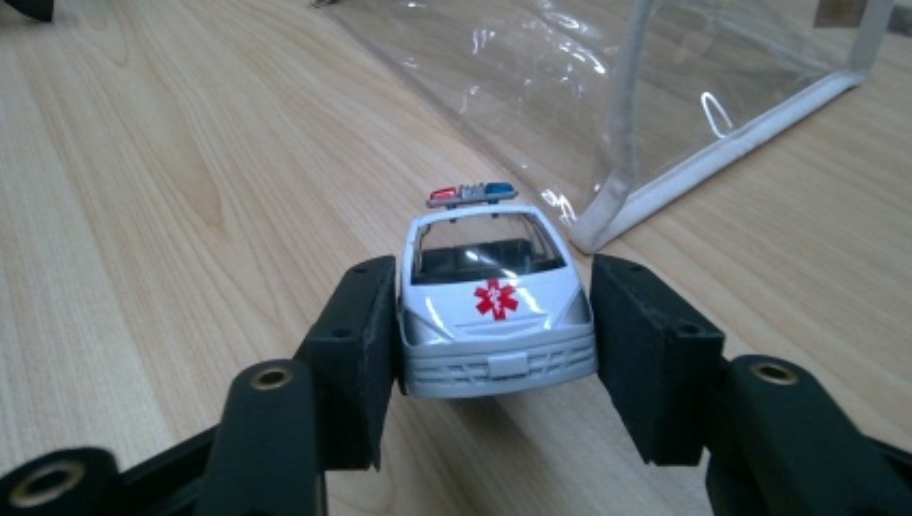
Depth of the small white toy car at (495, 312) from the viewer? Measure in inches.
3.3 inches.
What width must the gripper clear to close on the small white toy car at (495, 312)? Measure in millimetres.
35 millimetres.
